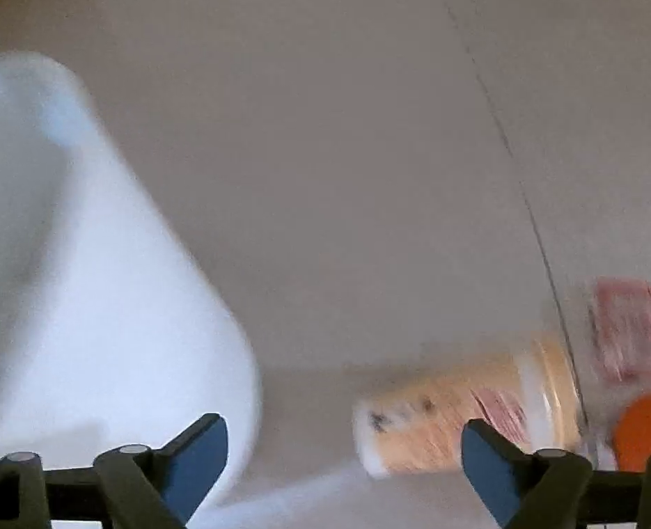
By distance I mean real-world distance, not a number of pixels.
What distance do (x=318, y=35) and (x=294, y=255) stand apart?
242 millimetres

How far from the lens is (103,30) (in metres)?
0.573

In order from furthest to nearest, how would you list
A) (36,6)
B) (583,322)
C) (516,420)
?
1. (36,6)
2. (583,322)
3. (516,420)

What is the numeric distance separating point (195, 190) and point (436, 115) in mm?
220

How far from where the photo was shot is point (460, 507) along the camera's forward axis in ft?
1.020

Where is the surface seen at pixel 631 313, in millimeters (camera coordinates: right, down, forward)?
(233, 34, 343)

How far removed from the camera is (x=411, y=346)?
1.185 ft

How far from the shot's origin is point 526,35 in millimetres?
453

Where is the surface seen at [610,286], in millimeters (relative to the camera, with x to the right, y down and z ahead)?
(221, 14, 355)

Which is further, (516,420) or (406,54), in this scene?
(406,54)

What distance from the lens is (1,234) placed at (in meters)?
0.266

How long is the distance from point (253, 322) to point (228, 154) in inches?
6.21

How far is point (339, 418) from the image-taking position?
35.1 cm

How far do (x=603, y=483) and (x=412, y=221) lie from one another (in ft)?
1.084

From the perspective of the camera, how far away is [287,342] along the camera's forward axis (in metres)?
0.379

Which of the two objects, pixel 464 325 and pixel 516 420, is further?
pixel 464 325

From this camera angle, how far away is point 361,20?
48.9 cm

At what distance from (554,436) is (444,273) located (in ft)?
0.504

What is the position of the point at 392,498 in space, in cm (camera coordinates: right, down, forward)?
(4.5, 15.8, 32.2)

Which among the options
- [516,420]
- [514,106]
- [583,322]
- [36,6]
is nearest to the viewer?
[516,420]

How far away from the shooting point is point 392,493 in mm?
323

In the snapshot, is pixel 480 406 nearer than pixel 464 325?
Yes

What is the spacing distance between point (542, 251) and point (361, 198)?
150 millimetres
